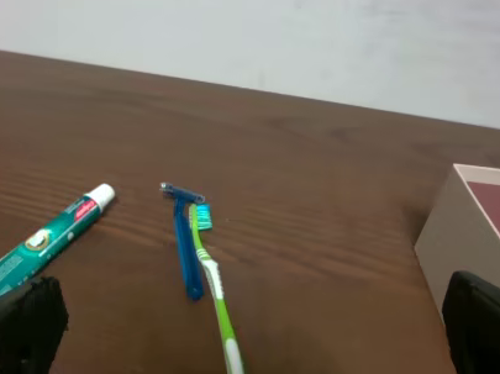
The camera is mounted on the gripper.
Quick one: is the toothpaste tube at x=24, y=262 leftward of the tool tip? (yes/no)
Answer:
yes
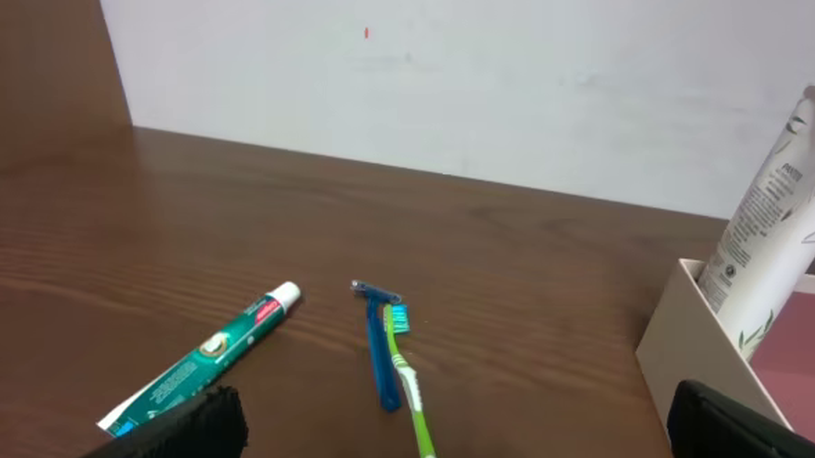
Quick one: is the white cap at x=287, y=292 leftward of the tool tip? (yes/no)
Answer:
yes
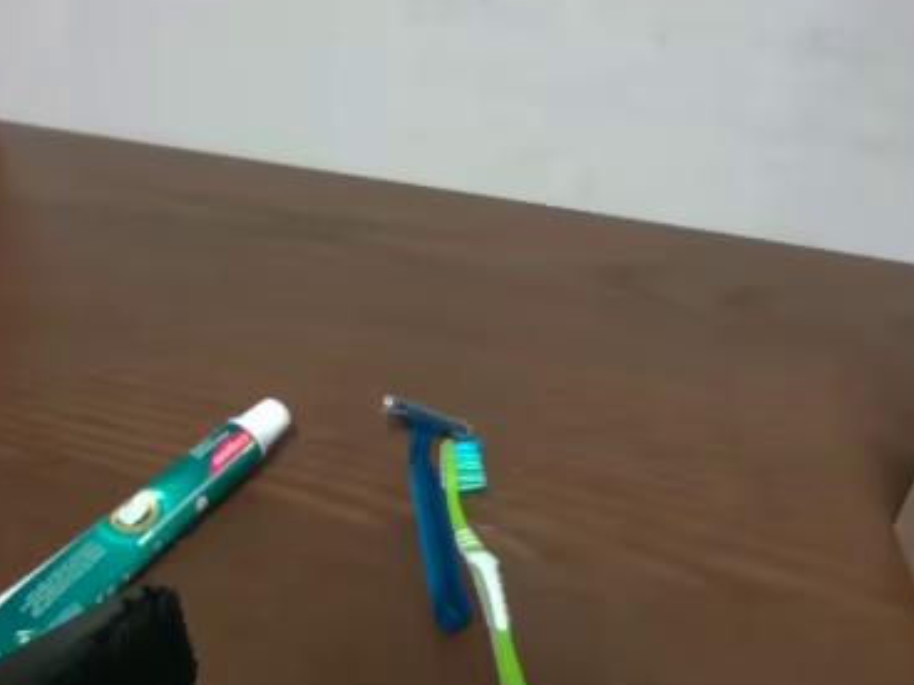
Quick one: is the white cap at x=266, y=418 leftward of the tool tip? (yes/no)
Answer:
yes
